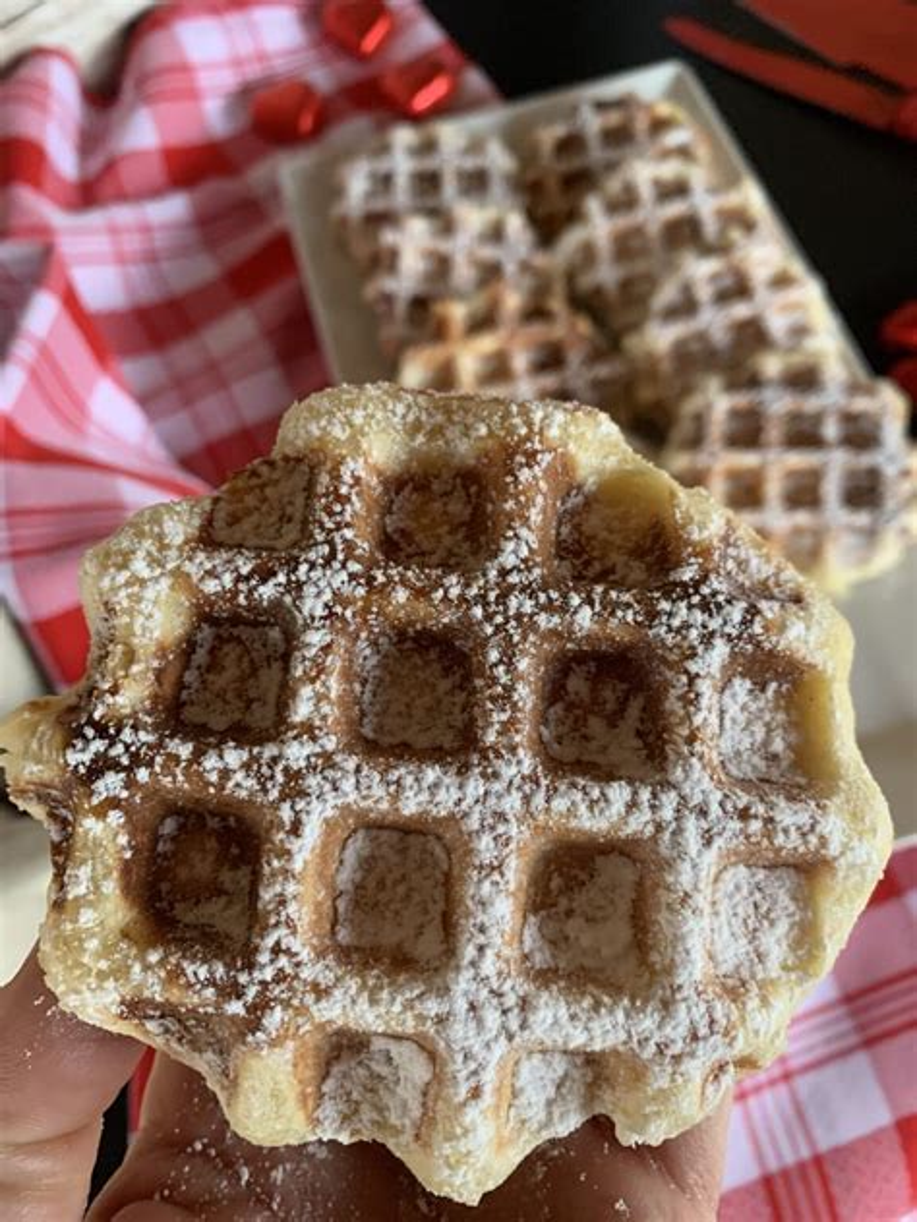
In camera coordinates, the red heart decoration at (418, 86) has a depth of 799 mm.
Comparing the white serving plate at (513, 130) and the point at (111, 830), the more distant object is the white serving plate at (513, 130).
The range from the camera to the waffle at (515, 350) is 720 mm.
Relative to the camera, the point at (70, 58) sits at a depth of 796 mm.
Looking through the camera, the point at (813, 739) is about 468 mm away.
